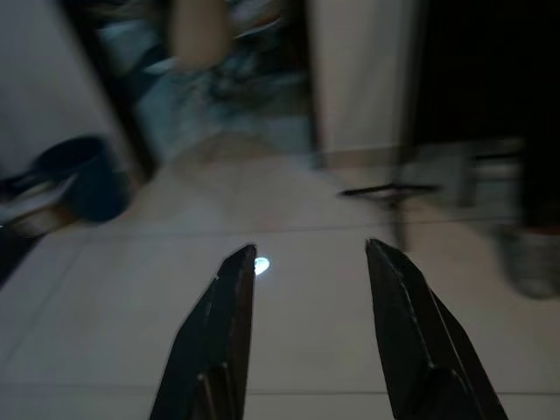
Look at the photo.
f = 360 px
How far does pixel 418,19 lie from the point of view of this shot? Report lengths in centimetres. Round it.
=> About 101 cm from the camera.
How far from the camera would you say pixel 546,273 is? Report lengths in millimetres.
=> The camera is 942 mm from pixel 546,273.
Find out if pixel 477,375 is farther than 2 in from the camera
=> yes
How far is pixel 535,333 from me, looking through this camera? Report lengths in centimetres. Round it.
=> I'd say 87 cm.
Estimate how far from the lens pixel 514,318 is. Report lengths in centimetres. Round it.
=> Depth: 90 cm.
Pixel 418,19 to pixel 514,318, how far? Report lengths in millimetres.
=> It's about 844 mm.
